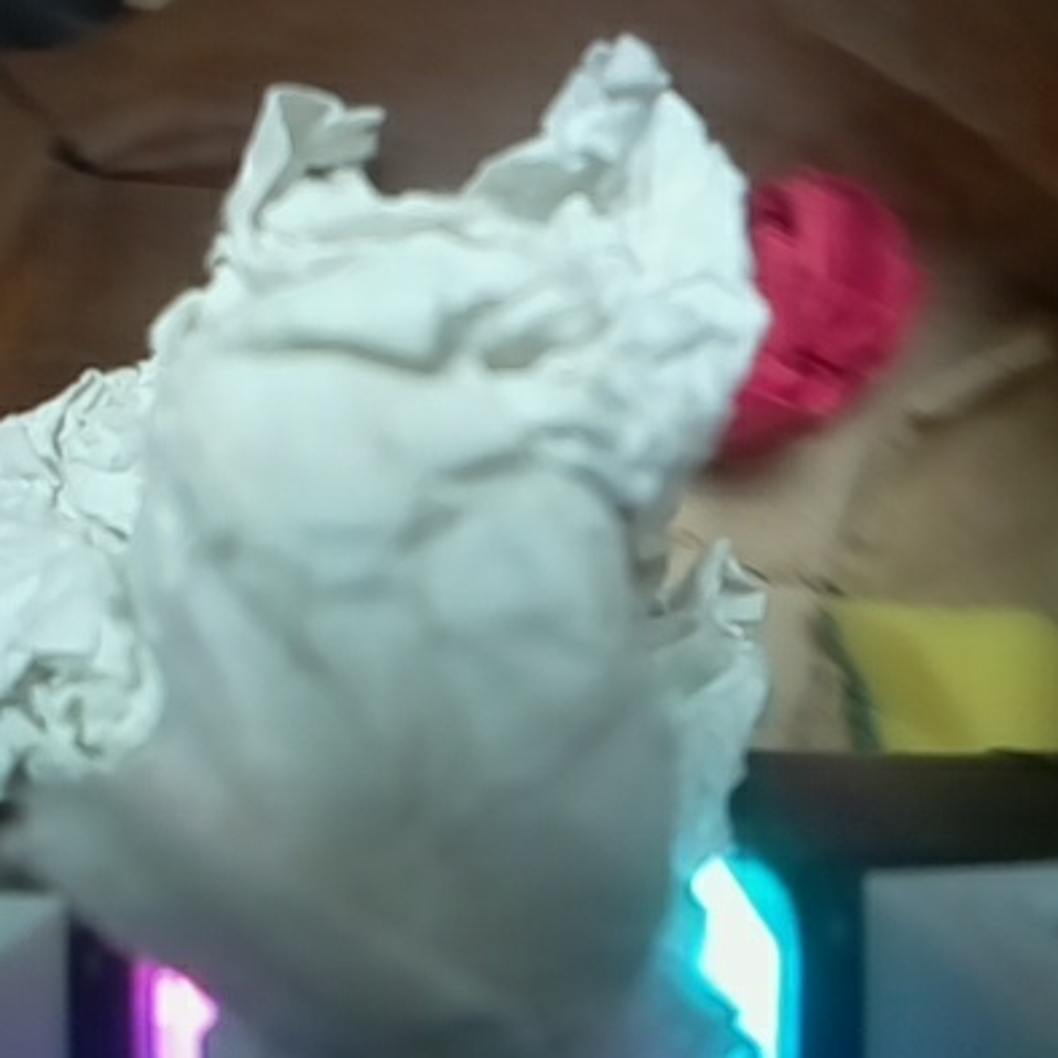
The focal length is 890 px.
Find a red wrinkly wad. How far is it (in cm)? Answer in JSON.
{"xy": [833, 259], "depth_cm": 15.5}
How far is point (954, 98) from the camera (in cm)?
14.7
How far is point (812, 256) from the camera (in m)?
0.15
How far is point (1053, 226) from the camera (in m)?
0.17
